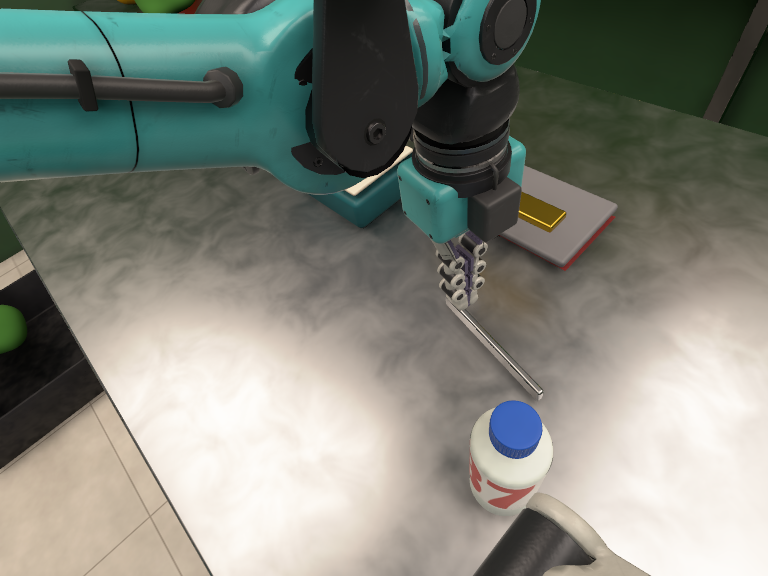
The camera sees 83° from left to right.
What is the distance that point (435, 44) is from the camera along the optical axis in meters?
0.199

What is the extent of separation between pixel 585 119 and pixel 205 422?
69.1 centimetres

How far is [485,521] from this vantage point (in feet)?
1.230

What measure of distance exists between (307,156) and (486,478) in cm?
24.2

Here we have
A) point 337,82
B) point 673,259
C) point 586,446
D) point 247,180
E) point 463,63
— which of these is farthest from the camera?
point 247,180

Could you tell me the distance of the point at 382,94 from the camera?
0.167m

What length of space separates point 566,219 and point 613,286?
102mm

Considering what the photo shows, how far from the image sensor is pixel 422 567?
0.362 metres

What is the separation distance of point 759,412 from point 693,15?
1.519 m

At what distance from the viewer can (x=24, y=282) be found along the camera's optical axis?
1.708 metres

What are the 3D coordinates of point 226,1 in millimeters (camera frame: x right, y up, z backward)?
(-66, 120, -183)

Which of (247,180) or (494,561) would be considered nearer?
(494,561)

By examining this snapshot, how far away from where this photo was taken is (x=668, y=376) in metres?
0.426

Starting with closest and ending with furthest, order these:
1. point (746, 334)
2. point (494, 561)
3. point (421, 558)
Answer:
point (494, 561) → point (421, 558) → point (746, 334)

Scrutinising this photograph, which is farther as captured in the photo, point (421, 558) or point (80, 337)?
point (80, 337)

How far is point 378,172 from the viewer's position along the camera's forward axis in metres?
0.191

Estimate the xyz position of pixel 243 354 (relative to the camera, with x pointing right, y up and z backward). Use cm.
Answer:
(-16.7, -7.9, -51.7)

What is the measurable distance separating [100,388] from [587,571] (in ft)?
5.898

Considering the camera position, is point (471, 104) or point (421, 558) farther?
point (421, 558)

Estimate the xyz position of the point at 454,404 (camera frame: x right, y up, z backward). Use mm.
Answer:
(72, -118, -441)

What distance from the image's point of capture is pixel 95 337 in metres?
0.567

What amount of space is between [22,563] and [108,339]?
1.179 m

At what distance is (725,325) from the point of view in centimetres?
44.8
